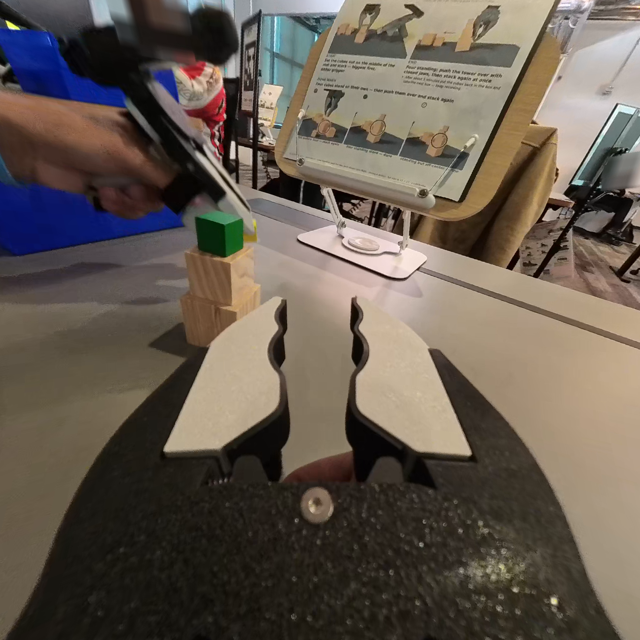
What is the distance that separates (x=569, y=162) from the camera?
14.275 feet

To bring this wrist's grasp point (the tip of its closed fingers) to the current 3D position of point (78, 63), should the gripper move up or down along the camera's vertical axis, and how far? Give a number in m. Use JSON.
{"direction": "up", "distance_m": 0.184}

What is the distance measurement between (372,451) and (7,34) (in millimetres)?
1051

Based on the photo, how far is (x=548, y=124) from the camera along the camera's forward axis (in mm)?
4265

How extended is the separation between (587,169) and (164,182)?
5.918ft

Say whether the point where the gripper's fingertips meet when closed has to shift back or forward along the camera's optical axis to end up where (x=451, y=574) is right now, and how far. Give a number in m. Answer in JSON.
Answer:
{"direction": "back", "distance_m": 0.102}

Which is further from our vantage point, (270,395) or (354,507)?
(270,395)

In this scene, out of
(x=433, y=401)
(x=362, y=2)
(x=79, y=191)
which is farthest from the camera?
(x=362, y=2)

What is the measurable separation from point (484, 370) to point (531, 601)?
11.05 inches

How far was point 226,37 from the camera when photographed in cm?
20.6

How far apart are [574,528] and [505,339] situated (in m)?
0.211

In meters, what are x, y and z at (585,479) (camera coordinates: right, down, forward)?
(0.194, 0.116, 0.196)

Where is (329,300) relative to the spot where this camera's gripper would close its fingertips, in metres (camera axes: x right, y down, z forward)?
(0.013, -0.015, 0.207)

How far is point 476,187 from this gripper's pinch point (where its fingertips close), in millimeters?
316

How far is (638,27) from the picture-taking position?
3686 millimetres

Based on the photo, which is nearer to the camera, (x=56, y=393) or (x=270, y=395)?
(x=270, y=395)

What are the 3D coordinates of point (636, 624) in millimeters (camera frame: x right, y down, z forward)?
(159, 153, 135)

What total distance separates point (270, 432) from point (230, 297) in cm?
16.6

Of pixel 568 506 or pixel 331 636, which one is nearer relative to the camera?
pixel 331 636

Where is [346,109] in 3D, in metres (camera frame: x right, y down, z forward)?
(0.039, -0.312, 0.399)

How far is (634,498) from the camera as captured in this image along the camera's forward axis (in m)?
0.190

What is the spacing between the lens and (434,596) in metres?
0.040

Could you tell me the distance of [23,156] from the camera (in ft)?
0.695

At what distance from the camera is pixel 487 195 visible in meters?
0.332

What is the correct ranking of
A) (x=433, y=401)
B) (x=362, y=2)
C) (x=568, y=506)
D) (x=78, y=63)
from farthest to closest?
(x=362, y=2) > (x=78, y=63) > (x=568, y=506) > (x=433, y=401)

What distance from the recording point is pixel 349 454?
185 mm

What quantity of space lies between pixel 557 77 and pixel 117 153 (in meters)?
6.510
